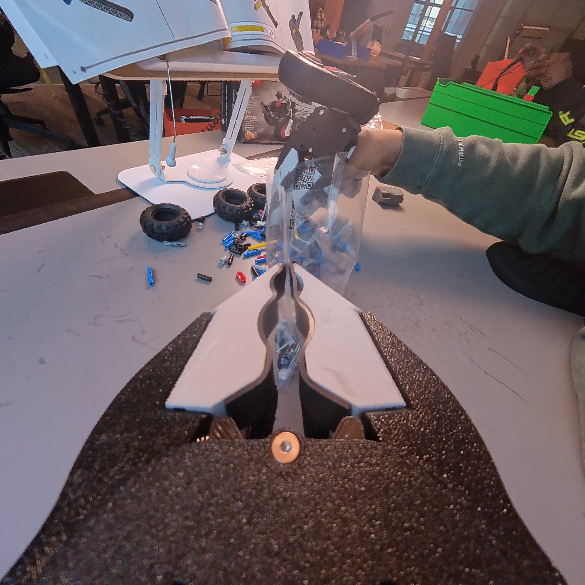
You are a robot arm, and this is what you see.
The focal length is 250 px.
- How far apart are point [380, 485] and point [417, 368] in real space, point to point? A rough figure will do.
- 4cm
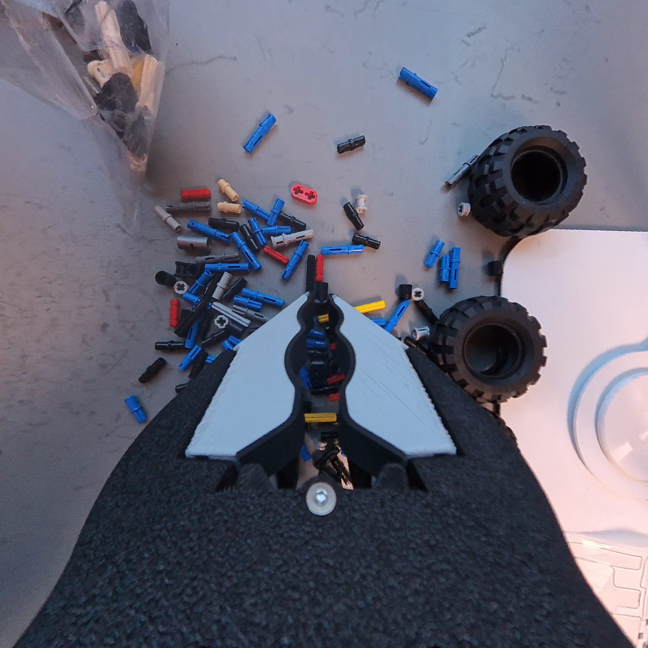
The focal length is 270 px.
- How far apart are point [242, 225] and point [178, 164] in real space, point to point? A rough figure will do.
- 5cm
